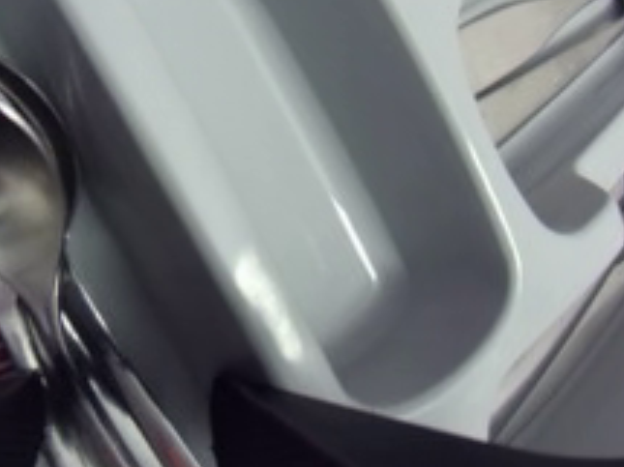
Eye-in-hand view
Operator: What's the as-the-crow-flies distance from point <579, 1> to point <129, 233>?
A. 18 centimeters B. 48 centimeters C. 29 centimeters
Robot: A
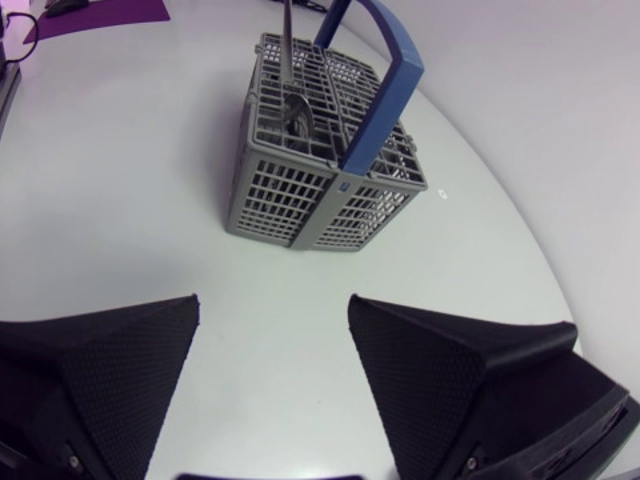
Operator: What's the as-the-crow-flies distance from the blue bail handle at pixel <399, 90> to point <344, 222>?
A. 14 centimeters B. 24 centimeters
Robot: A
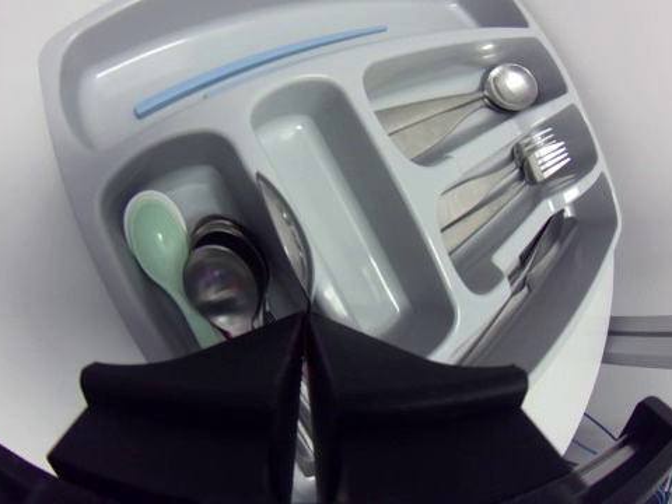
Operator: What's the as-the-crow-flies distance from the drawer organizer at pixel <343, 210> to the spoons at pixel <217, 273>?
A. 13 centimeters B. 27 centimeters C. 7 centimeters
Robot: C
